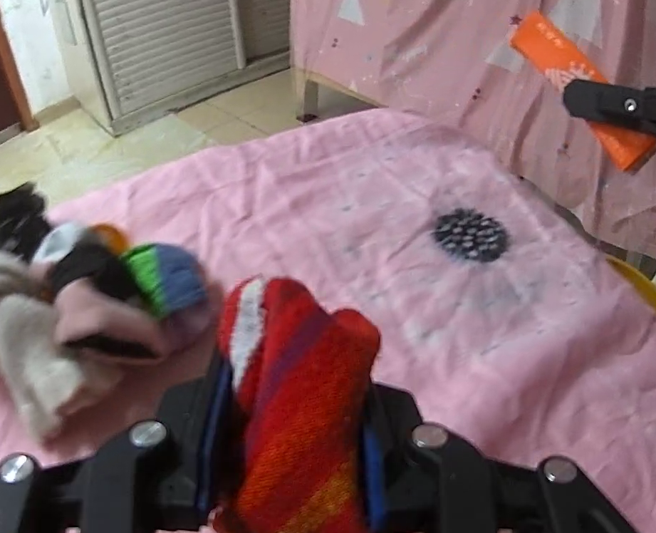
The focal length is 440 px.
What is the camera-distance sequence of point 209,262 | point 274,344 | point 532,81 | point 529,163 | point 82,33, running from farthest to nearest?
point 82,33 → point 529,163 → point 532,81 → point 209,262 → point 274,344

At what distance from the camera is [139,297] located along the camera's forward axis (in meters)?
0.19

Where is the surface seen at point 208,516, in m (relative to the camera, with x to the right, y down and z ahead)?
(-0.020, 0.045, 0.067)

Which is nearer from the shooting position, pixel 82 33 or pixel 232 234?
pixel 232 234

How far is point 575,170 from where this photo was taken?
1077 millimetres

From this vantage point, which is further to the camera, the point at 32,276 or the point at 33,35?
the point at 33,35

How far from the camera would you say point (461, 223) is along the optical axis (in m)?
0.28

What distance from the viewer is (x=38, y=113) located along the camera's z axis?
6.443ft

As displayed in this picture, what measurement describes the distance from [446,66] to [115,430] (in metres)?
1.37

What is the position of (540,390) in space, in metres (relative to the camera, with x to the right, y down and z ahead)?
(0.100, 0.058, 0.182)

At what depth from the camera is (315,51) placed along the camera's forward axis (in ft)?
5.16

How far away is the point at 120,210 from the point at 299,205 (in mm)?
124

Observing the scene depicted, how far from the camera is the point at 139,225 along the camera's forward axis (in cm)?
26.8

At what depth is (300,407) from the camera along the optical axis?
0.279 ft

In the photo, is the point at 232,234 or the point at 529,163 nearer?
the point at 232,234

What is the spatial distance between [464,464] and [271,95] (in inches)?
86.62

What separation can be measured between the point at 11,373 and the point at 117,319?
64mm

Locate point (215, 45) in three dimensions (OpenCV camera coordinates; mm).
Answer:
(-543, -1100, 1939)

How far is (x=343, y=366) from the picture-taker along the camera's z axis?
0.09m

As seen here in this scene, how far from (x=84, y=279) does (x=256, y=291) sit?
10.7 cm

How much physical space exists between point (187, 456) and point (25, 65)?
2541 mm

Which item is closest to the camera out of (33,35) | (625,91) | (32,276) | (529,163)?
(625,91)

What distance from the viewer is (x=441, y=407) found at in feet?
0.60
